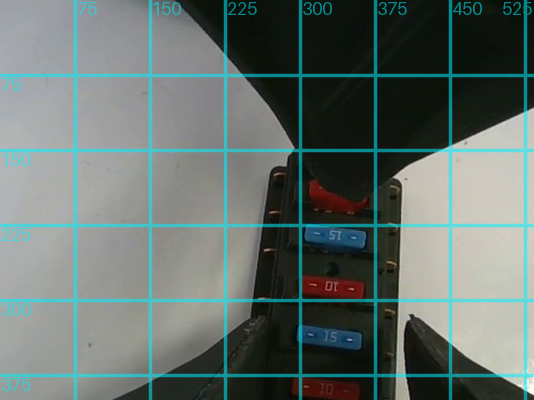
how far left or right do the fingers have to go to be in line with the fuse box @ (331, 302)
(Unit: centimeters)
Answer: right by 0.5
